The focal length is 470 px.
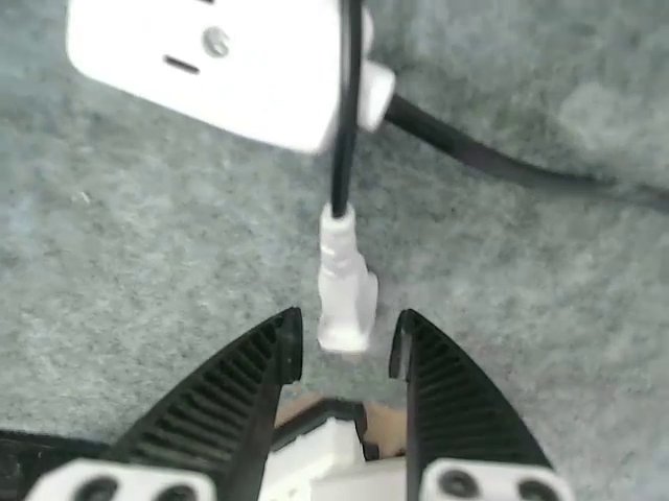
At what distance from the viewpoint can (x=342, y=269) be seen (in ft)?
0.376

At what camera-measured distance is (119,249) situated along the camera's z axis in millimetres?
129

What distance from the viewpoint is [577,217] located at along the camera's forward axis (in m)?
0.127

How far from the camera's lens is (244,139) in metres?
0.112

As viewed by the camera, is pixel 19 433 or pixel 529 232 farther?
pixel 19 433

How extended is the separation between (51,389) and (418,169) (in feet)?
0.463

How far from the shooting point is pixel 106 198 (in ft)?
0.393

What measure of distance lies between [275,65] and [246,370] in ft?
0.211

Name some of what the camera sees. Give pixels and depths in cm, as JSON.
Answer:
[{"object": "white outlet block", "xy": [209, 63], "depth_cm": 8.2}, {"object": "white two-prong plug", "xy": [346, 299], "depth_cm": 11.9}, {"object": "grey mat", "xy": [125, 240], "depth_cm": 12.7}]

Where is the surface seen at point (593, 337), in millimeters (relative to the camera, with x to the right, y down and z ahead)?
(80, 28, 152)

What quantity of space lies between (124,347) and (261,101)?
10.1 cm

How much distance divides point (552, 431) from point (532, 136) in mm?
121

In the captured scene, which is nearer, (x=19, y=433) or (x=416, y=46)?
(x=416, y=46)

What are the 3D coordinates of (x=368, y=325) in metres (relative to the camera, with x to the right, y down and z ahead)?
(0.007, 0.021, 0.131)

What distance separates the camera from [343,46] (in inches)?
3.20

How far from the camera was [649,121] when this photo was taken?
11.2 centimetres

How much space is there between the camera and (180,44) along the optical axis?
0.265ft

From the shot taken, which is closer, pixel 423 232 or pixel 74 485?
pixel 74 485
